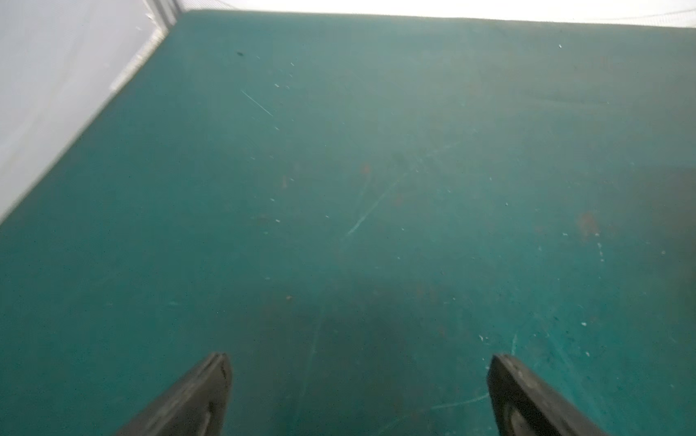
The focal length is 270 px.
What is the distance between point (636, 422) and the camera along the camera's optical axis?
0.392 ft

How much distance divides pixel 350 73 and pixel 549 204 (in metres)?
0.210

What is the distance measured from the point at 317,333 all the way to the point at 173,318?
8.1 centimetres

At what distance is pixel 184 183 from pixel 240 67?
0.149 m

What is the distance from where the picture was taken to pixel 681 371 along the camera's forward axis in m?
0.128

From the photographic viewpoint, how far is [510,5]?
32.7cm

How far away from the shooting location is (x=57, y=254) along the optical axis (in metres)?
0.184

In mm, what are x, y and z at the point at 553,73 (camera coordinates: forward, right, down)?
(267, 209, -137)

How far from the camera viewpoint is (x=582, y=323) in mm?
143

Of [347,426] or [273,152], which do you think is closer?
[347,426]

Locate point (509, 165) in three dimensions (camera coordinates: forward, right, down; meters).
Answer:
(0.205, 0.124, -0.038)

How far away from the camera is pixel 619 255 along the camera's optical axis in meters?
0.162

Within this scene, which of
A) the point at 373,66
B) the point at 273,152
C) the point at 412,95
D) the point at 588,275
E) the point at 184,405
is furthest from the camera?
the point at 373,66

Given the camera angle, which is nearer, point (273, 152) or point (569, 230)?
point (569, 230)

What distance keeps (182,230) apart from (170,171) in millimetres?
57

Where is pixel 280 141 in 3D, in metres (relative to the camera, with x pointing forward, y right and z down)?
(0.229, -0.055, -0.059)

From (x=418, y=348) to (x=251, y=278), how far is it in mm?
102

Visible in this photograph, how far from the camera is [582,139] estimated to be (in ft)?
0.709

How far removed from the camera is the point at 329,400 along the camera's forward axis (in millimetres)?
132

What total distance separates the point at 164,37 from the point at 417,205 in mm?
363

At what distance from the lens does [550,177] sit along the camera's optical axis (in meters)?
0.197

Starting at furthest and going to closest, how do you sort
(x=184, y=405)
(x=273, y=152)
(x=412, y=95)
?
(x=412, y=95)
(x=273, y=152)
(x=184, y=405)
